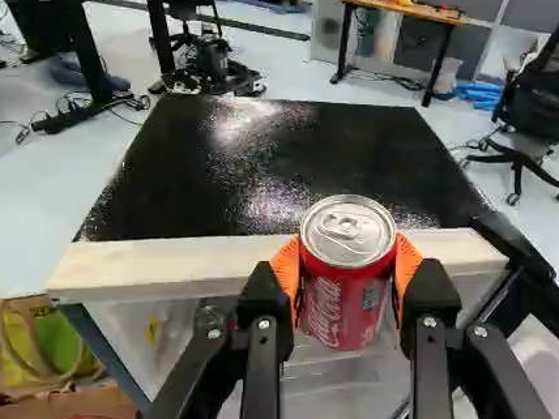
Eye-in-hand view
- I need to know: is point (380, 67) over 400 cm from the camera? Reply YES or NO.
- NO
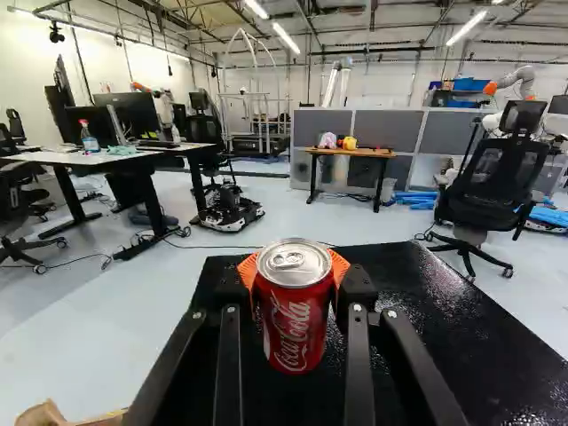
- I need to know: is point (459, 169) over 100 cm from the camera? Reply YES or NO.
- YES
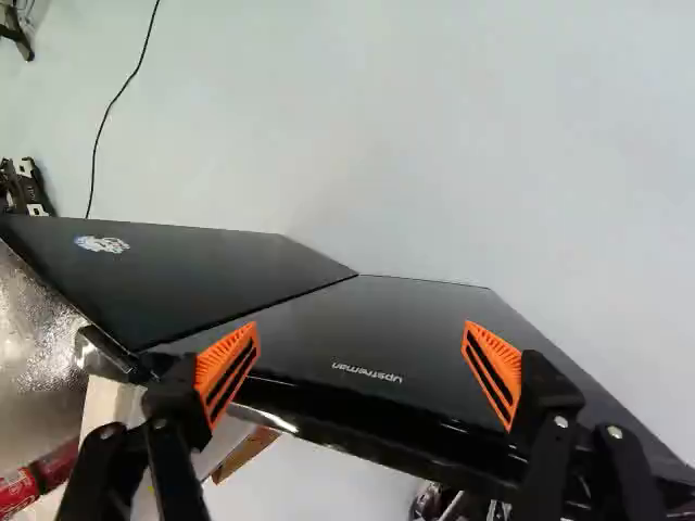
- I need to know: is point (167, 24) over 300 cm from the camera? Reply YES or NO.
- NO
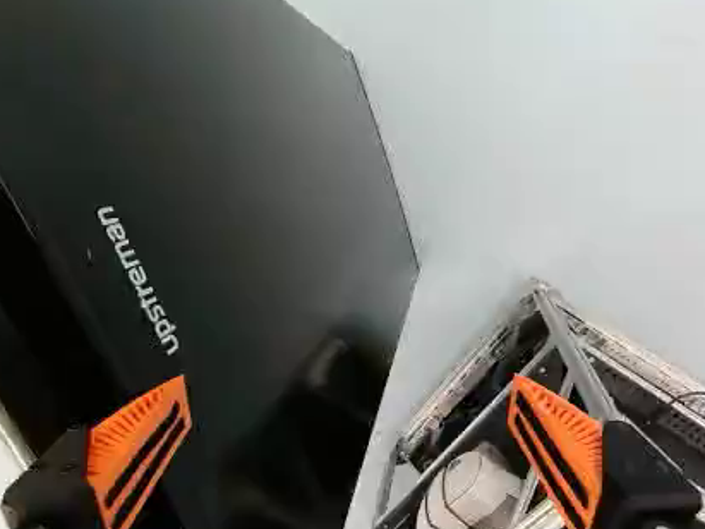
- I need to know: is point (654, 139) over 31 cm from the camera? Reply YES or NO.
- YES
